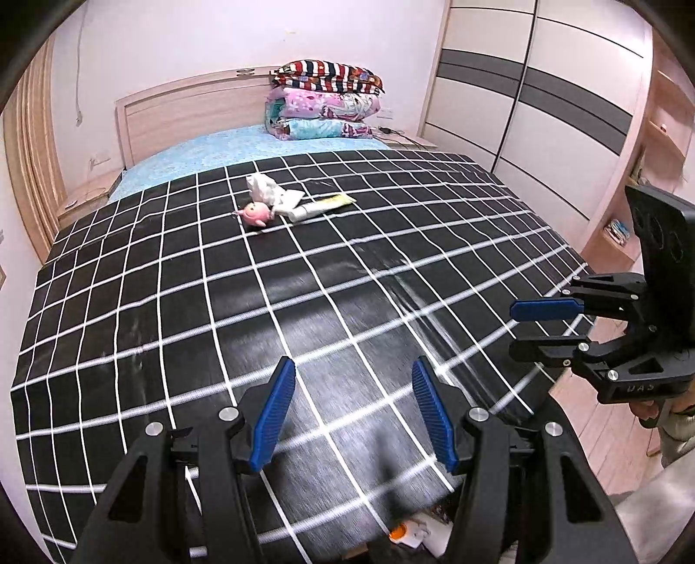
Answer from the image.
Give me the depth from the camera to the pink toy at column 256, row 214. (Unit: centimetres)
25.9 centimetres.
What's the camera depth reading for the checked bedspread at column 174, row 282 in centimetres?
20.7 centimetres.
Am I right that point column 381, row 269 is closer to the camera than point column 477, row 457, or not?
No.
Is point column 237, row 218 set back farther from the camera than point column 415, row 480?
Yes.
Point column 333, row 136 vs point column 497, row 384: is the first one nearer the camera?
No.
